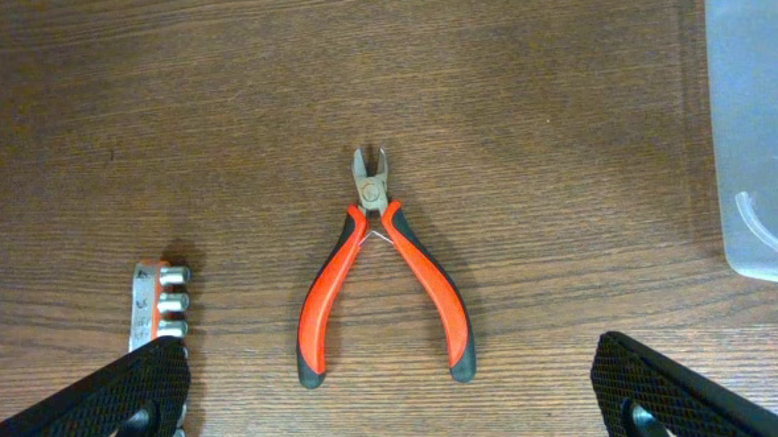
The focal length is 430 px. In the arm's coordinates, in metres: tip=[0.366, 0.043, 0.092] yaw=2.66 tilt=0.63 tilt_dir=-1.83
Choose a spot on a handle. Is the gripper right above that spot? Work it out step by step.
Handle: pixel (440, 288)
Spot straight below the gripper: (426, 316)
Offset right in the picture ≈ 0.007 m
Offset up in the picture ≈ 0.013 m
Picture right, in the arm's axes = (cos(yaw), sin(yaw)) = (cos(2.66), sin(2.66)) = (-0.886, 0.463)
Picture up, in the arm's axes = (-sin(yaw), cos(yaw)) = (-0.463, -0.886)
Move = offset right * picture right + offset up * picture up = 0.007 * (-0.886, 0.463) + 0.013 * (-0.463, -0.886) = (-0.012, -0.008) m
New position = tip + move = (0.366, 0.043) + (-0.012, -0.008) = (0.354, 0.035) m
Length of the move = sqrt((-0.012)^2 + (-0.008)^2) = 0.014 m
Lined up (within 0.02 m)? 0.014 < 0.02, so yes
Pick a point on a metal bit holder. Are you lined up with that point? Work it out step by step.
Metal bit holder: pixel (161, 279)
Spot straight below the gripper: (426, 316)
Offset right in the picture ≈ -0.121 m
Offset up in the picture ≈ 0.015 m
Picture right, in the arm's axes = (cos(yaw), sin(yaw)) = (cos(2.66), sin(2.66)) = (-0.886, 0.463)
Picture up, in the arm's axes = (-sin(yaw), cos(yaw)) = (-0.463, -0.886)
Move = offset right * picture right + offset up * picture up = -0.121 * (-0.886, 0.463) + 0.015 * (-0.463, -0.886) = (0.100, -0.069) m
New position = tip + move = (0.366, 0.043) + (0.100, -0.069) = (0.466, -0.026) m
Length of the move = sqrt(0.100^2 + (-0.069)^2) = 0.121 m
Lined up (within 0.02 m)? 0.121 >= 0.02, so no
